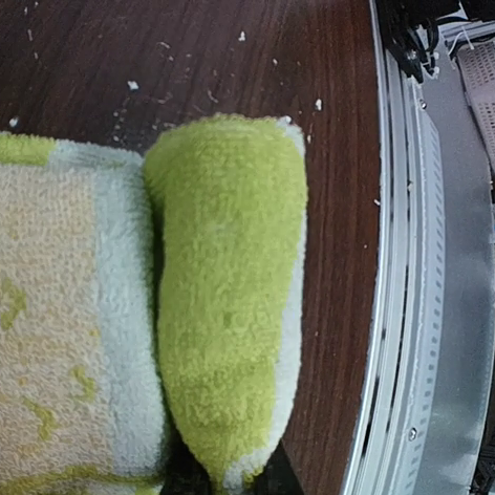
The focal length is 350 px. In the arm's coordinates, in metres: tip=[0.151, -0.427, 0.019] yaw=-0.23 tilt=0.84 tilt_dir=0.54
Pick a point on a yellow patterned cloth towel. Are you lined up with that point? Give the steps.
Yellow patterned cloth towel: pixel (22, 380)
Spot straight below the gripper: (201, 429)
Error right in the picture ≈ -0.055 m
Error up in the picture ≈ 0.026 m
Picture right, in the arm's axes = (cos(yaw), sin(yaw)) = (cos(-0.23), sin(-0.23)) = (0.974, -0.228)
Picture up, in the arm's axes = (-sin(yaw), cos(yaw)) = (0.228, 0.974)
Move = error right × picture right + error up × picture up = -0.055 × (0.974, -0.228) + 0.026 × (0.228, 0.974) = (-0.048, 0.038) m
Target = tip + move = (0.151, -0.427) + (-0.048, 0.038) = (0.103, -0.389) m
Length of the move = √((-0.048)² + 0.038²) = 0.061 m
Lined up (within 0.02 m)? 0.061 ≥ 0.02, so no
